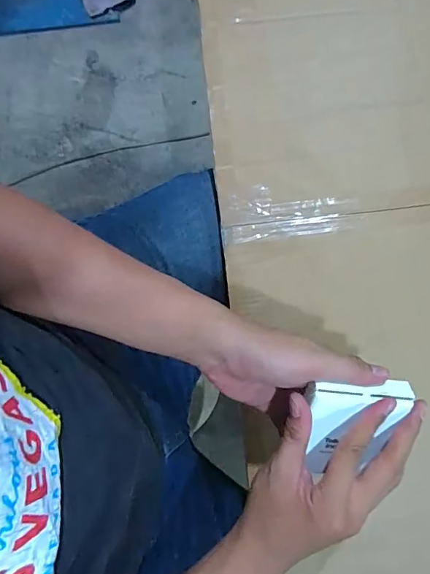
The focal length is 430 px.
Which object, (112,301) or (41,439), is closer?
(41,439)

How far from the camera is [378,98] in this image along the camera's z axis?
50.9 cm

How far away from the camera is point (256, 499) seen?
0.34 m

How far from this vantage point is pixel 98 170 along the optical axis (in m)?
1.32

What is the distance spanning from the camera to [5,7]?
135.1 cm

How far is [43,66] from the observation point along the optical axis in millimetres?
1361

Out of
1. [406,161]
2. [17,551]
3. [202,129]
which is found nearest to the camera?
[17,551]

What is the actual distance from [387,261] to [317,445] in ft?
0.74

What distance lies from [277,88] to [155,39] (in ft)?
3.34

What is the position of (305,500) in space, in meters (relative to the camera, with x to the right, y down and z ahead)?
(0.070, 0.157, 0.320)

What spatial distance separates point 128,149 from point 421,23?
0.95m

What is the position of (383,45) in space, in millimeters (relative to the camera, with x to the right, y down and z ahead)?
(221, -315, 513)

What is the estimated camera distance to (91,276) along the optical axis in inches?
13.57

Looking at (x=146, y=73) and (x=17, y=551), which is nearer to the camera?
(x=17, y=551)

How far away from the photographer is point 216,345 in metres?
0.33

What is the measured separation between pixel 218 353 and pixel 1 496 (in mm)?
152

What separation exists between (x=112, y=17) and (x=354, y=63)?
111.8 centimetres

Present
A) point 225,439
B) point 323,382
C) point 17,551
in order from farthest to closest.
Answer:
point 225,439 > point 323,382 > point 17,551

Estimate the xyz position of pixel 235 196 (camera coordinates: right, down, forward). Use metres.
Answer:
(0.028, -0.108, 0.501)

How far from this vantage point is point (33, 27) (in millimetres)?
1358

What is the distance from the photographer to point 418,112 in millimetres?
501

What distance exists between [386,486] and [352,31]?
524 mm

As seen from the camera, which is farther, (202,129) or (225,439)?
(202,129)
